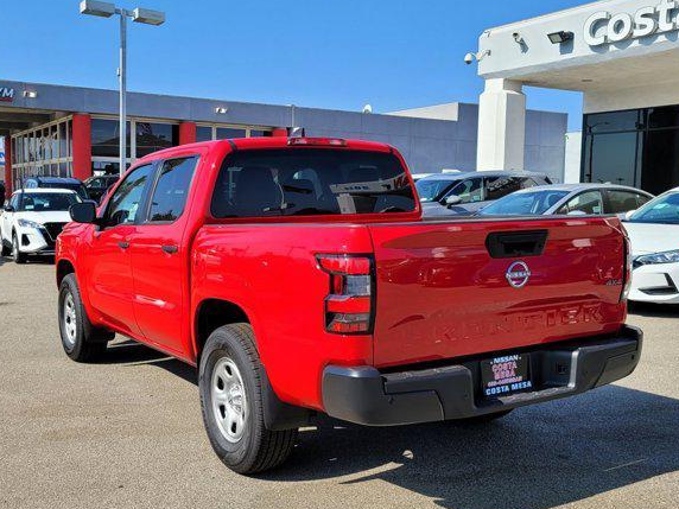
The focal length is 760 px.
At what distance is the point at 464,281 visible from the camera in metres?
3.60

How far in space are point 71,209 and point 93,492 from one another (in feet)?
8.99

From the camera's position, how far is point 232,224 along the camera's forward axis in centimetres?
440

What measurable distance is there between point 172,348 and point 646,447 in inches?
120

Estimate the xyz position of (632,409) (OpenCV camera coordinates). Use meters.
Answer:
(2.10, 1.12, 5.42)

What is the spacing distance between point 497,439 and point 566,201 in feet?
24.8

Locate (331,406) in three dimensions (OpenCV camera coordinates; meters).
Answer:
(-0.03, 0.69, 3.44)

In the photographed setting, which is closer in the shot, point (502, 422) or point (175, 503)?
point (175, 503)

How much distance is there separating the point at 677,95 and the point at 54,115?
27725 millimetres

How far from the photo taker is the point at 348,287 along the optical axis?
336cm

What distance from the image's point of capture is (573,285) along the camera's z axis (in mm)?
4017

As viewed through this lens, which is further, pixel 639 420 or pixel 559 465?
pixel 639 420

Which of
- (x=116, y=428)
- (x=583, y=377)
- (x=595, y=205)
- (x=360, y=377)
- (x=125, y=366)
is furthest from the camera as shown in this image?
(x=595, y=205)

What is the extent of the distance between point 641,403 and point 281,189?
307 cm

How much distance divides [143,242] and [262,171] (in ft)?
3.32

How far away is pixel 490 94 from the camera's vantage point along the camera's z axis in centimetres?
2140

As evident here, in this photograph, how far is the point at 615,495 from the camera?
3.89 meters

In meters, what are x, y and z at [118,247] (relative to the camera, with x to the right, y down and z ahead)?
(-1.66, -0.05, 5.71)

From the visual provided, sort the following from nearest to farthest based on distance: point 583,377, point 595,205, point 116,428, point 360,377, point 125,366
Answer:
point 360,377, point 583,377, point 116,428, point 125,366, point 595,205

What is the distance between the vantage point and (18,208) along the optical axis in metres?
16.8

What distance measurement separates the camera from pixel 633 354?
4209 millimetres

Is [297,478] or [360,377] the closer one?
[360,377]

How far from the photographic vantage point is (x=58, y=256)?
731cm
